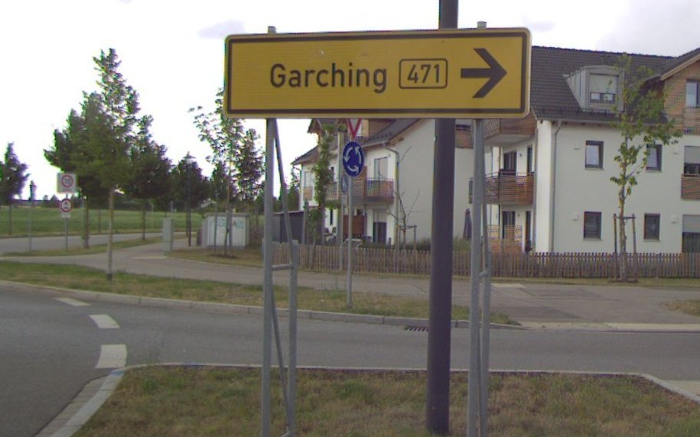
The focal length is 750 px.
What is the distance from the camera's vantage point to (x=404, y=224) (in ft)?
42.1

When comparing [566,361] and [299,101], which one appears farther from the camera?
[566,361]

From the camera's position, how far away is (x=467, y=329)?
10350 mm

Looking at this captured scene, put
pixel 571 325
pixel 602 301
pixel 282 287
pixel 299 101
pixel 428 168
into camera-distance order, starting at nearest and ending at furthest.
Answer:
pixel 299 101, pixel 571 325, pixel 602 301, pixel 282 287, pixel 428 168

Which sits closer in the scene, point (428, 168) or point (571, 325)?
point (571, 325)

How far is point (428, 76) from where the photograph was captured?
13.2 feet

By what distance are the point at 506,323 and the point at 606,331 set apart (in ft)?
5.00

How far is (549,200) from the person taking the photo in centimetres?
3049

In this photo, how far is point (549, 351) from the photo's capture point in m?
8.71

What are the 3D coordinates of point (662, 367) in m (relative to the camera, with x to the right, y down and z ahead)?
(3.29, 1.52, 7.56)

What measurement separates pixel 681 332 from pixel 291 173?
6245 cm

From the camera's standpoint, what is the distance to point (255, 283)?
1838 centimetres

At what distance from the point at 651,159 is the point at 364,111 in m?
29.9

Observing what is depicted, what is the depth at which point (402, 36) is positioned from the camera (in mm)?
4066

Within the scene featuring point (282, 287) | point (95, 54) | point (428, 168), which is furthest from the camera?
point (428, 168)

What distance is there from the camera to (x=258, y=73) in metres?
4.35

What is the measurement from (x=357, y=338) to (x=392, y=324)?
4.71ft

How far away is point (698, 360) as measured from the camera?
813 cm

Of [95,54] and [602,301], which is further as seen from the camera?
[95,54]

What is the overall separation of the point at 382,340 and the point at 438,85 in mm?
5651

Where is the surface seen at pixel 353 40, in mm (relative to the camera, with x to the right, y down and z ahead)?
(28, -929, 4152)

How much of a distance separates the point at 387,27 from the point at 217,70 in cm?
94

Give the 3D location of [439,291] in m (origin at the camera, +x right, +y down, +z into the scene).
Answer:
(2.04, 1.59, 17.01)
